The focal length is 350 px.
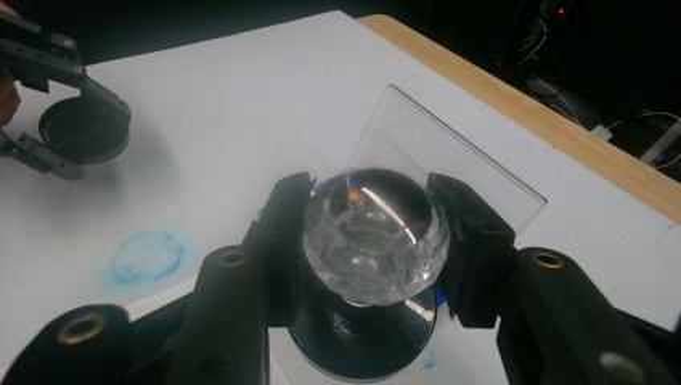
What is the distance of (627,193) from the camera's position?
0.335 metres

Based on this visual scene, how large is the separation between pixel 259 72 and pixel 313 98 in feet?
0.276

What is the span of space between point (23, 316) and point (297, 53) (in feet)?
1.280

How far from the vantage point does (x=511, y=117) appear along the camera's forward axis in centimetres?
43.3

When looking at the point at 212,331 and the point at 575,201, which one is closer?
the point at 212,331

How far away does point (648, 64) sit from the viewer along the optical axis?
53.97 inches

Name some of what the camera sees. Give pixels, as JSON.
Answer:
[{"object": "clear faceted knob", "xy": [370, 217]}]

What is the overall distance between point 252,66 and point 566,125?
400mm

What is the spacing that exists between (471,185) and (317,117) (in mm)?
200

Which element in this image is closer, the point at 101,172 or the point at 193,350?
the point at 193,350

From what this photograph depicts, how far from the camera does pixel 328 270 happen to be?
8.4 cm

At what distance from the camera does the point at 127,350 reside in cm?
6.0

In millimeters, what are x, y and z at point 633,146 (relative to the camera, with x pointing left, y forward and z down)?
(-1203, 1412, -191)

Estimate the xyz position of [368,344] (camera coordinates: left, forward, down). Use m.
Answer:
(-0.008, 0.096, 0.042)

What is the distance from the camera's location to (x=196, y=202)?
29.0 cm

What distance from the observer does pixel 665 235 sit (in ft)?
0.992

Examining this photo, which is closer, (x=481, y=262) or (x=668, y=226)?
(x=481, y=262)

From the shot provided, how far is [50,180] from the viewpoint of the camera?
0.294 meters
